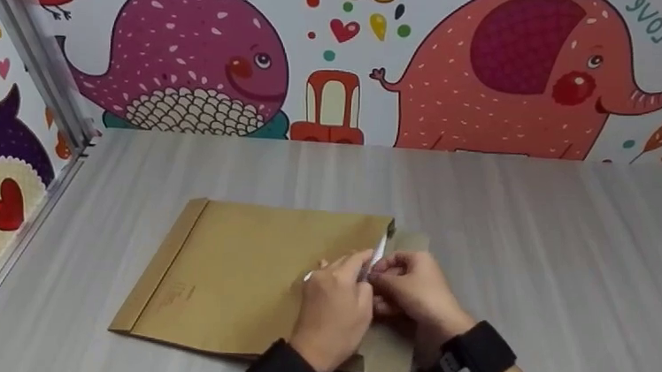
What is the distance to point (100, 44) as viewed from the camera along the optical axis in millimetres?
768

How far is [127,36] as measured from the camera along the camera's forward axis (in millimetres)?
750

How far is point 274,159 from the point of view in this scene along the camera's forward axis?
0.834 metres

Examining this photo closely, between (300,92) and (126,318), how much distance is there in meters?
0.440

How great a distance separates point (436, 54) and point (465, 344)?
444 mm

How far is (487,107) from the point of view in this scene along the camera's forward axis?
2.571ft

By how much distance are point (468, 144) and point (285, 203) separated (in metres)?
0.354

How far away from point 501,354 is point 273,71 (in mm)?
544

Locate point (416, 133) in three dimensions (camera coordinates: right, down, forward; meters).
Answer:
(0.155, -0.095, 0.830)

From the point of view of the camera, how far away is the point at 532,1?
0.657 metres

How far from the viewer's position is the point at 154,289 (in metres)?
0.634

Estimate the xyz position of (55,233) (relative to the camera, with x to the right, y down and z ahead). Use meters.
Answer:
(-0.420, 0.073, 0.712)

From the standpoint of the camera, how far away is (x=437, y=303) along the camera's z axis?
50.4cm

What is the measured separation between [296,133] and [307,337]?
1.518ft

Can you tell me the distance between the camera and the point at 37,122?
31.66 inches

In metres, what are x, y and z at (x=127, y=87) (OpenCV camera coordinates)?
(-0.358, -0.172, 0.823)

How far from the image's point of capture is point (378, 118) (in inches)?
32.24
